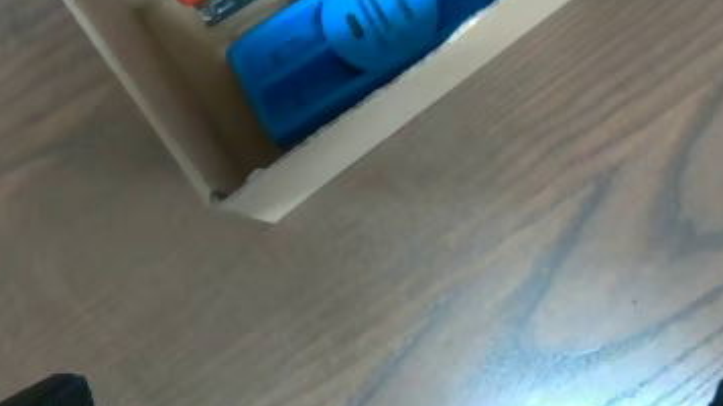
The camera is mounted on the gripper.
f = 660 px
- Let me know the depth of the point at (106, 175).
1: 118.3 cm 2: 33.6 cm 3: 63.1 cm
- 2
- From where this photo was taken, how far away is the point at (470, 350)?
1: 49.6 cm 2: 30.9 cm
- 2
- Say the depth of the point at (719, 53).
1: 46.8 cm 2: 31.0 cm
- 2
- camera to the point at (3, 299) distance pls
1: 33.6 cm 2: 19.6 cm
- 1
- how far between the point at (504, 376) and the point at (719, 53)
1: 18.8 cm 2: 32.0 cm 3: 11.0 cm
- 1
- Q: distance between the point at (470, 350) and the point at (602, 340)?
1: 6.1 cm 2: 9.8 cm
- 1
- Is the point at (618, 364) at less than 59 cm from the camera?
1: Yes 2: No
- 1
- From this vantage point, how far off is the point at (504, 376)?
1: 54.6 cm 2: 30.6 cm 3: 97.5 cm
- 2
